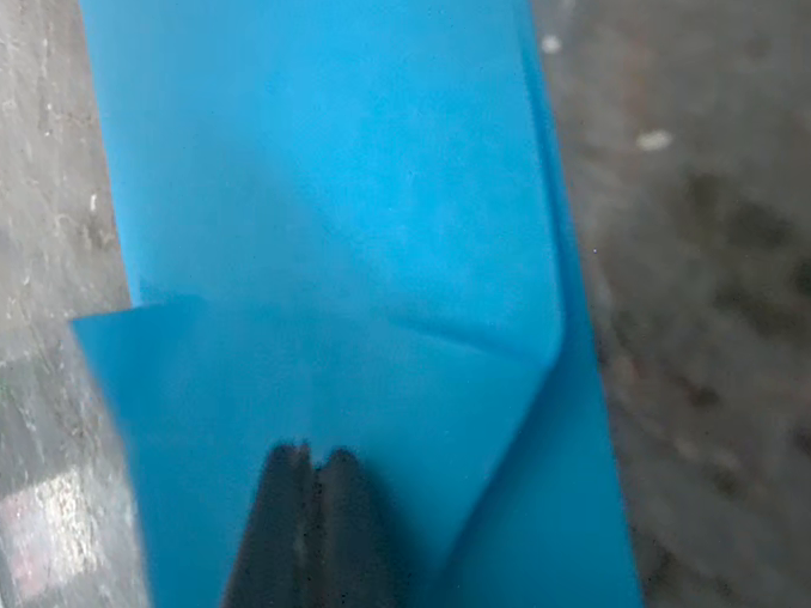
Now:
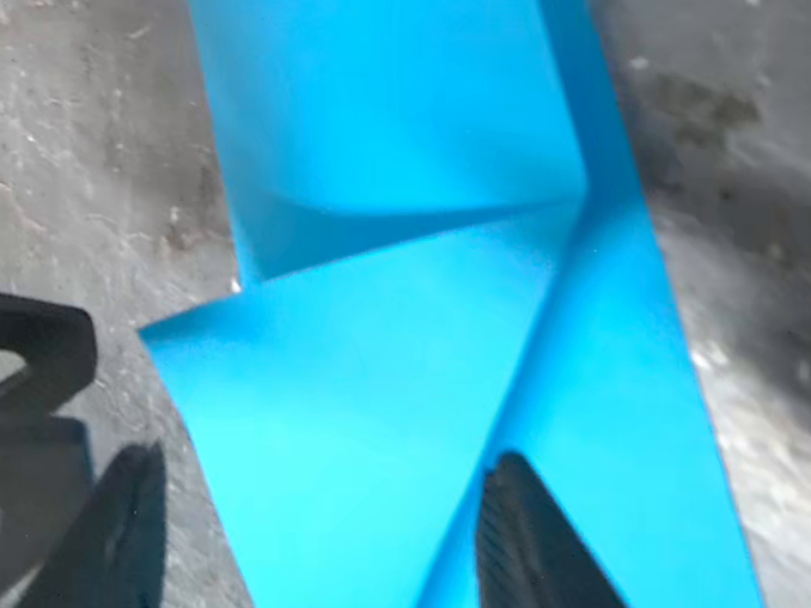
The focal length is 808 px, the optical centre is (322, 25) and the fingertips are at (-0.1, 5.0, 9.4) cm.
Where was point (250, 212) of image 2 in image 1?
[137, 229]
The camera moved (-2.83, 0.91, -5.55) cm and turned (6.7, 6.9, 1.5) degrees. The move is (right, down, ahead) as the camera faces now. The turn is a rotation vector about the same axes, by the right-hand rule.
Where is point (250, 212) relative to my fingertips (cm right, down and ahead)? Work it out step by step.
Same point in image 1: (137, 229)
Lens distortion: small
Without the rotation = (137, 229) rotated by (-6.7, -6.9, -1.5) degrees = (29, 349)
Shift in x = 29 - 250 = -221 px
Pixels from centre = 29 - 322 = -293 px
Depth = (focal length * move right - pixels from centre * move ahead) / shift = (808 * (-2.83) - (-293) * (-5.55)) / (-221) = (-2286.64 - 1626.15) / (-221) = -3912.79 / (-221) = 17.7 cm
Right of the camera ~ -1.6 cm
Down from the camera ~ 3.8 cm
From the fingertips = (right, down, depth) - fingertips = (-1.6, 3.8, 17.7) - (-0.1, 5.0, 9.4) = (-1.5, -1.2, 8.3) cm
Is that point where the fingertips would close? no
